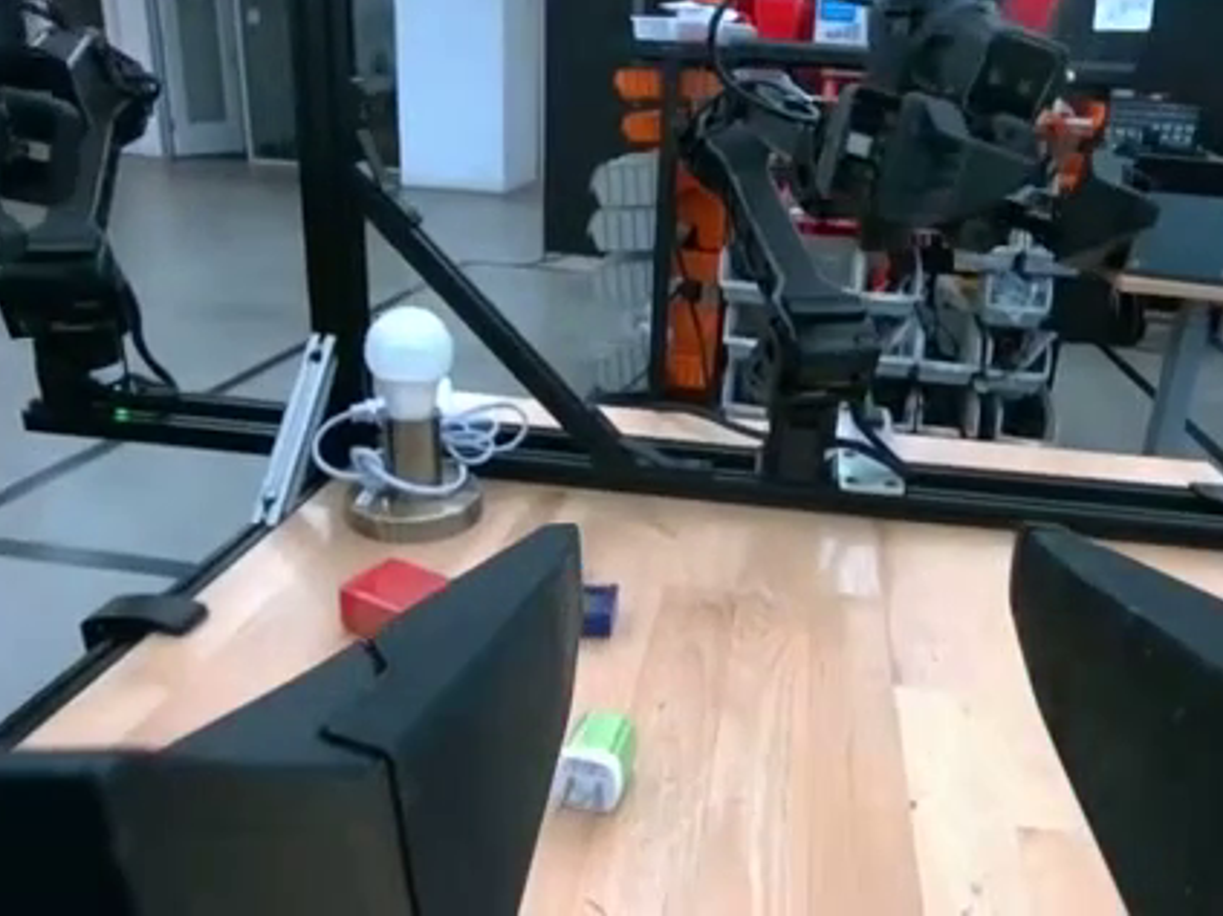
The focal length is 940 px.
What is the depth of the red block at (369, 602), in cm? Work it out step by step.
True span ≈ 5.2 cm
Edges: (341, 622), (419, 568)
Apparent span = √((419 - 341)² + (622 - 568)²) = 95 px
Depth = focal length × true span / apparent span = 940 × 5.2 / 95 = 51.5 cm
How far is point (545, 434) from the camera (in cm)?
76.7
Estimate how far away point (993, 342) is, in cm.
234.6
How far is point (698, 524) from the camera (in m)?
0.69
